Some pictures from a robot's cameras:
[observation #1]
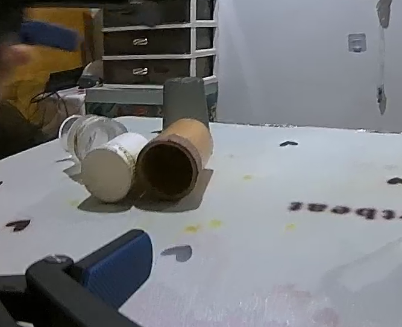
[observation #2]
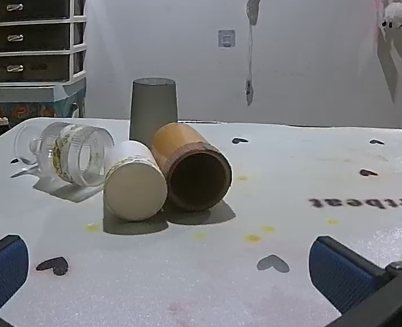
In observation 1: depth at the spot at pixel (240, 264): 0.36 m
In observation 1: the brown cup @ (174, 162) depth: 0.52 m
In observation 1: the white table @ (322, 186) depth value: 0.50 m
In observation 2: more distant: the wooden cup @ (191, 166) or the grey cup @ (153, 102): The grey cup
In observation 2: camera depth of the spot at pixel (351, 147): 0.68 m
